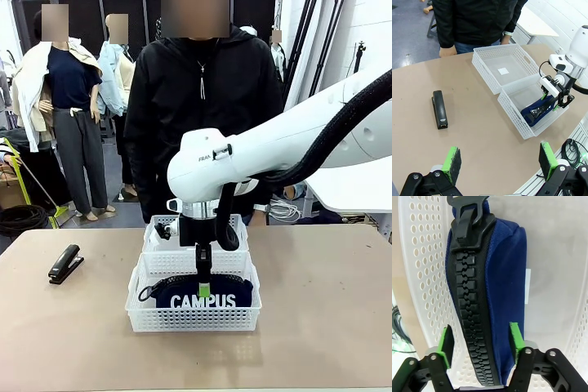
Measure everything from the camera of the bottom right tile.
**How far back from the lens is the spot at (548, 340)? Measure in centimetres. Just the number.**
22.3

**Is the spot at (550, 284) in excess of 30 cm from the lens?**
no

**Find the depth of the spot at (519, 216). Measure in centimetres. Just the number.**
17.6

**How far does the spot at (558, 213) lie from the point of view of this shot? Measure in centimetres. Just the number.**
15.4

